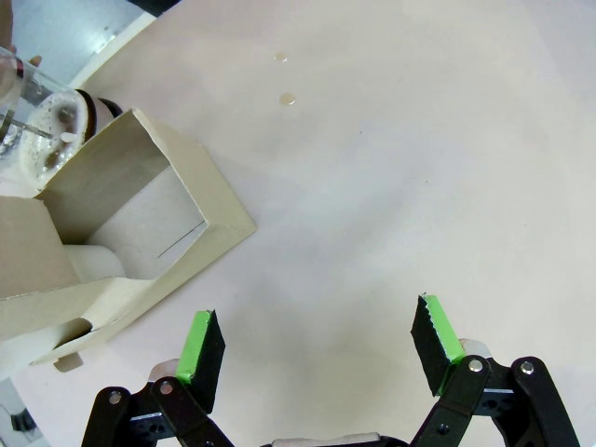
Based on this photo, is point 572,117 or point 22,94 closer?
point 22,94

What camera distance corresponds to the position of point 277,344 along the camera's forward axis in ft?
0.798

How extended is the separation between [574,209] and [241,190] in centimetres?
27.5

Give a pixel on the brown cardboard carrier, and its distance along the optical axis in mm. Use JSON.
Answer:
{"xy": [139, 233], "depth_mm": 264}

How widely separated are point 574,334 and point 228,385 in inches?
11.59

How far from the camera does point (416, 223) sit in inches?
9.17

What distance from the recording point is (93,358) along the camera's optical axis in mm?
267

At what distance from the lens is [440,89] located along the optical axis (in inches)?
9.23

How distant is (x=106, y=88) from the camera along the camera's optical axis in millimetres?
280

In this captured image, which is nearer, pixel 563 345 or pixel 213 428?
pixel 213 428

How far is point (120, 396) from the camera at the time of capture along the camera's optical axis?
86 mm

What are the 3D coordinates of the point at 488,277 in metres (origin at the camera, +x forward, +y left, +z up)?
(0.222, -0.142, -0.036)

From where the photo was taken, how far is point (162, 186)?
263mm

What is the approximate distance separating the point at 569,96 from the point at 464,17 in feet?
0.394

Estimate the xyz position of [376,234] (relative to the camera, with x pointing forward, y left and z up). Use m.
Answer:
(0.237, -0.056, -0.004)

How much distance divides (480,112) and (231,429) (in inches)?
12.92

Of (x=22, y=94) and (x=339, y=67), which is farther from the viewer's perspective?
(x=339, y=67)

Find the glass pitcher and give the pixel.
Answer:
(42, 120)

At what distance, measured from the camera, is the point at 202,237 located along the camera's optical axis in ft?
0.572
